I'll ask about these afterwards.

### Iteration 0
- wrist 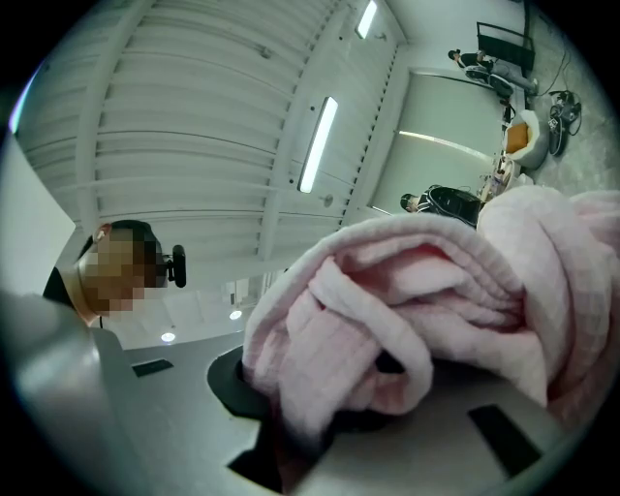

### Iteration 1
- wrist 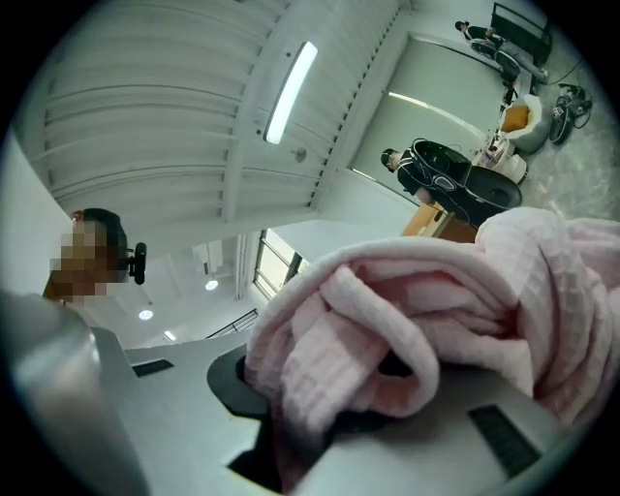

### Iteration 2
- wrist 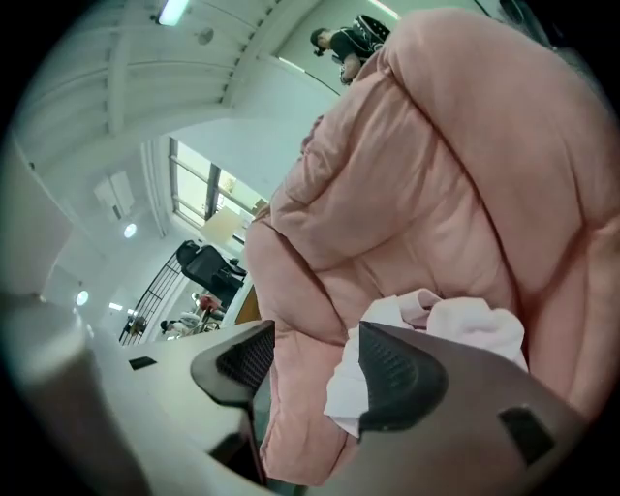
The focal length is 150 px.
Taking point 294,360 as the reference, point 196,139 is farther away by 6.5 ft.
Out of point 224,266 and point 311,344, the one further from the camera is point 224,266.
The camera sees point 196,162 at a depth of 9.7 ft.
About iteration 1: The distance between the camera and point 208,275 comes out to 16.0 ft.
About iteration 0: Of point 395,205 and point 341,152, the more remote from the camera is point 395,205.
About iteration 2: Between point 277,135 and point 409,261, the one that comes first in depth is point 409,261.
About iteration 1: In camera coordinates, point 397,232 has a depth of 8.0 ft.
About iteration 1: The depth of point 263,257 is 18.7 ft.
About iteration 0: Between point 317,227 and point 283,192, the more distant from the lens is point 317,227.
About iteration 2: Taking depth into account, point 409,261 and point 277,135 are 9.6 ft apart.
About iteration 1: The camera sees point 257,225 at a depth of 6.9 ft.
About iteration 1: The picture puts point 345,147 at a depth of 8.2 ft.
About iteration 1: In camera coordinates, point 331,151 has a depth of 8.6 ft.
